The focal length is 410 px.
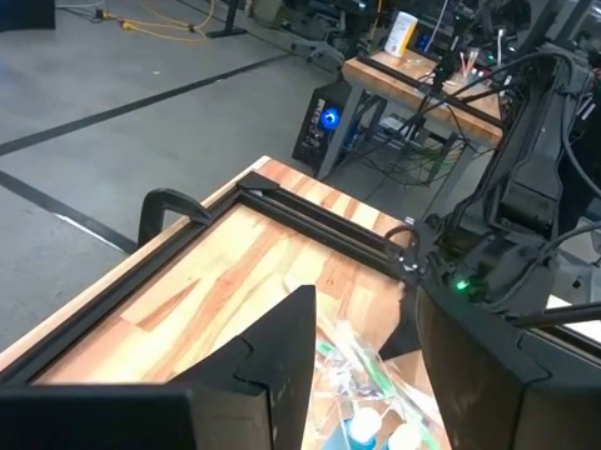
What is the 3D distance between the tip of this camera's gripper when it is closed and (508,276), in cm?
31.8

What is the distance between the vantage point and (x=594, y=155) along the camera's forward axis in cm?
180.0

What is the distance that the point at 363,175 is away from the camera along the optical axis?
96.07 inches

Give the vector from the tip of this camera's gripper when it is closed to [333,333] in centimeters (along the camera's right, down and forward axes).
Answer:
(2.6, 12.4, 43.0)

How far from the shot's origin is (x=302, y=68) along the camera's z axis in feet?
13.513

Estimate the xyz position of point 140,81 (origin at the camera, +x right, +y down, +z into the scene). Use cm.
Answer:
(-107.0, -96.8, 283.4)

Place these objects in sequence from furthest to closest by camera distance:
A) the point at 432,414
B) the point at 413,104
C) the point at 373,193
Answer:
1. the point at 373,193
2. the point at 413,104
3. the point at 432,414

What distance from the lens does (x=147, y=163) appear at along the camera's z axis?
2.144 metres

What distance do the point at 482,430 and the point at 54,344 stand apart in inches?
17.44

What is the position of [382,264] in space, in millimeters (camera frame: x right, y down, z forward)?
(137, 66, 667)

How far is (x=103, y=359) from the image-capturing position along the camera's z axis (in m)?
0.426

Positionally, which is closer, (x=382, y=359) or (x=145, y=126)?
(x=382, y=359)

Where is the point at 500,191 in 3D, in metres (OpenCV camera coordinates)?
(0.222, -0.037, 0.432)

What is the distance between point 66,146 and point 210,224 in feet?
5.813

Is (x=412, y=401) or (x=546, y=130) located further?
(x=412, y=401)

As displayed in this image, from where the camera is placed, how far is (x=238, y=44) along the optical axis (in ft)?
13.399

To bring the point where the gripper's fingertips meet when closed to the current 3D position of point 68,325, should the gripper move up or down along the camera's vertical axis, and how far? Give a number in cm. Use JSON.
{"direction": "down", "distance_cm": 8.2}

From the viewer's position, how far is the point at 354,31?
4053 millimetres

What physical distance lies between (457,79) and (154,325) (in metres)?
2.031

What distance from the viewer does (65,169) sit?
192.7 cm

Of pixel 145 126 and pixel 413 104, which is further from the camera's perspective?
pixel 145 126

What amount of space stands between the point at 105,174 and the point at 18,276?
26.79 inches

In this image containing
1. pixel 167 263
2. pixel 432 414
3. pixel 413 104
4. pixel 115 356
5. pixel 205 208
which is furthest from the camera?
pixel 413 104

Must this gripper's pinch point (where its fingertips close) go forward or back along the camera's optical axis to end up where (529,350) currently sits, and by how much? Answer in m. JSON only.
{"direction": "back", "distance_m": 0.043}

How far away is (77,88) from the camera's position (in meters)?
2.519

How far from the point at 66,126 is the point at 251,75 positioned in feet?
5.750

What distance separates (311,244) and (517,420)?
2.029 feet
